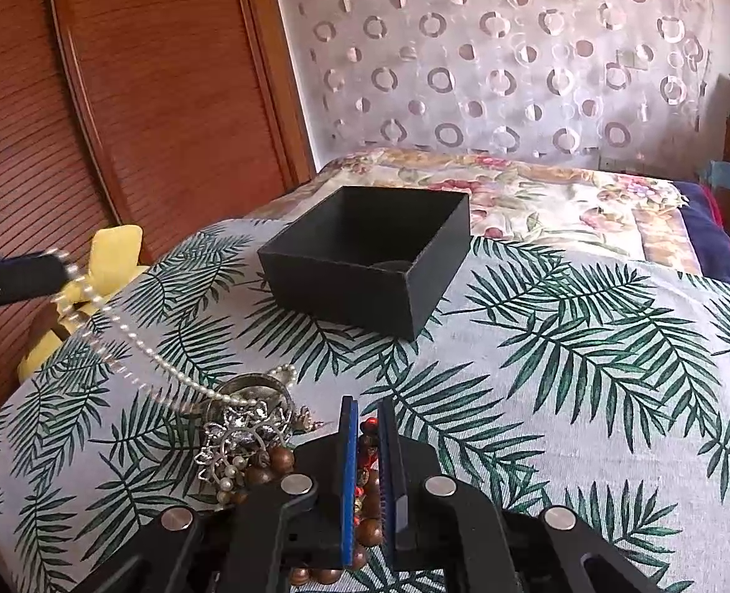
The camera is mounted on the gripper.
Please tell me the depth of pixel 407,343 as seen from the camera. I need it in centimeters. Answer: It's 26.0 centimeters away.
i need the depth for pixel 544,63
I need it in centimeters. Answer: It's roughly 151.8 centimeters from the lens.
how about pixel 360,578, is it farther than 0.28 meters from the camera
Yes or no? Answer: no
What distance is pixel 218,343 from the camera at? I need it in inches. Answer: It's roughly 11.8 inches from the lens.
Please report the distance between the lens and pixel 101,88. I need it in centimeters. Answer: Roughly 70.1 centimeters.
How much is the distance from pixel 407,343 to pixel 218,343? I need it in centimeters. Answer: That's roughly 15.5 centimeters.
